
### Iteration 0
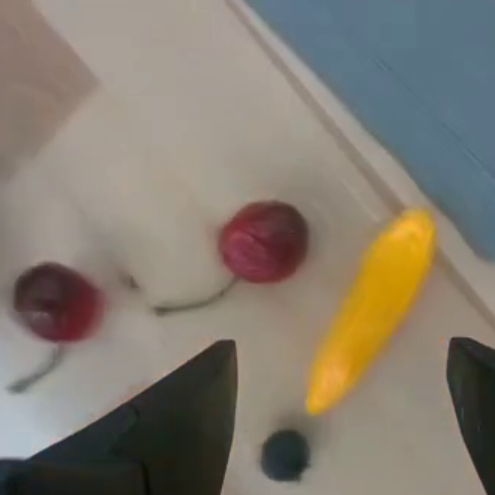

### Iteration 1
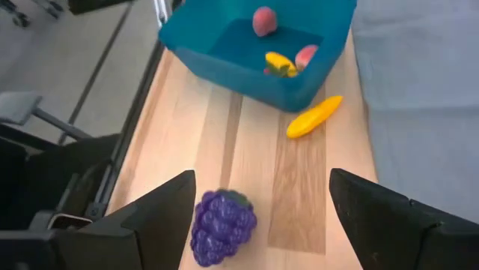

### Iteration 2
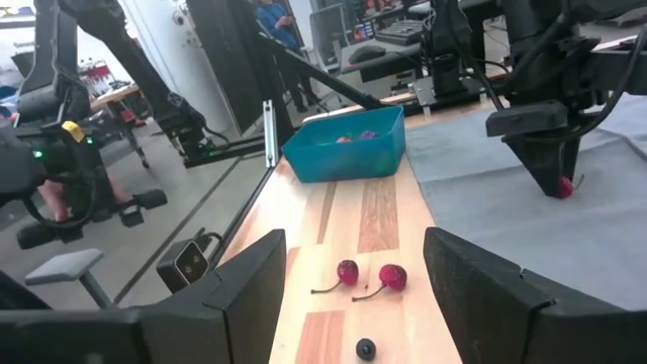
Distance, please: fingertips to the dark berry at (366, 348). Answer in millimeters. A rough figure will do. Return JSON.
{"value_mm": 181}
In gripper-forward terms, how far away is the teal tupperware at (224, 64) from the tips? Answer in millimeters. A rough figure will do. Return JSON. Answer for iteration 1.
{"value_mm": 136}
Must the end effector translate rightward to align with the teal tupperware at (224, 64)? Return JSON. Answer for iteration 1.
{"value": false}
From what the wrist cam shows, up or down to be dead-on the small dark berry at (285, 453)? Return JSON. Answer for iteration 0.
{"value": "down"}
